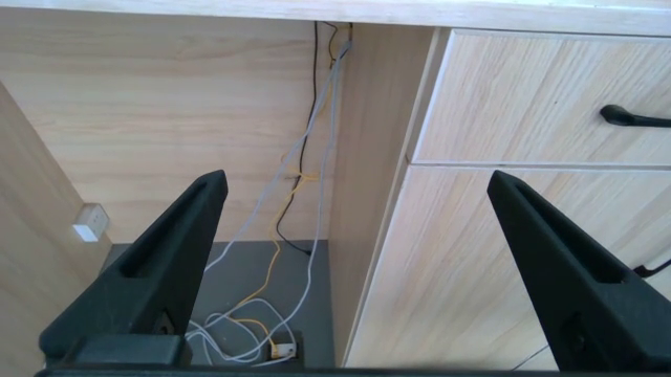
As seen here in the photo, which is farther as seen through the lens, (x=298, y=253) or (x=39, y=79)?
(x=298, y=253)

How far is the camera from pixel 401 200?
387 mm

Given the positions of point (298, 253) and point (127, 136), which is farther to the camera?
point (298, 253)

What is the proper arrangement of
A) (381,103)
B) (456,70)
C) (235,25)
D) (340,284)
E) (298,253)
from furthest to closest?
(298,253)
(340,284)
(235,25)
(381,103)
(456,70)

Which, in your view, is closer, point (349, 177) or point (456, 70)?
point (456, 70)

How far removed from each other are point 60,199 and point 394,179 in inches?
35.06

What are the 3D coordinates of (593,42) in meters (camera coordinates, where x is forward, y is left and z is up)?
(0.258, -0.197, 0.124)

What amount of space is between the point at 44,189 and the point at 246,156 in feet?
1.55

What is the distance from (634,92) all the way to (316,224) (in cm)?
87.2

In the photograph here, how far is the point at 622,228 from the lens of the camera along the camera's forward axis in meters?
0.47

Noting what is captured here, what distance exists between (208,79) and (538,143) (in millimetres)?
625

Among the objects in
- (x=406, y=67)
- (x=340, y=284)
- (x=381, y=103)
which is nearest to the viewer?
(x=406, y=67)

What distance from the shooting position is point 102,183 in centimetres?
92.3

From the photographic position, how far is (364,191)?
52.6 cm

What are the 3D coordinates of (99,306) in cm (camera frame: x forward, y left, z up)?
(7.2, 5.0, -2.2)

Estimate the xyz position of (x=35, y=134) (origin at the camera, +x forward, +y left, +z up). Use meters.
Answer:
(0.766, 0.684, 0.157)

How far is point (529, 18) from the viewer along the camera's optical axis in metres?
0.24

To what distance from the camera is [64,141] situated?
31.89 inches

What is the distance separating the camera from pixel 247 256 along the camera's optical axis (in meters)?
1.09

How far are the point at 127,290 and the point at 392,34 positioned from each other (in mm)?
374

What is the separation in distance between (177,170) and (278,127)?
1.014 feet

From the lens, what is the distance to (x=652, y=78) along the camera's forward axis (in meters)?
0.29

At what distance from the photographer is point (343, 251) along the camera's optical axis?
2.472 ft
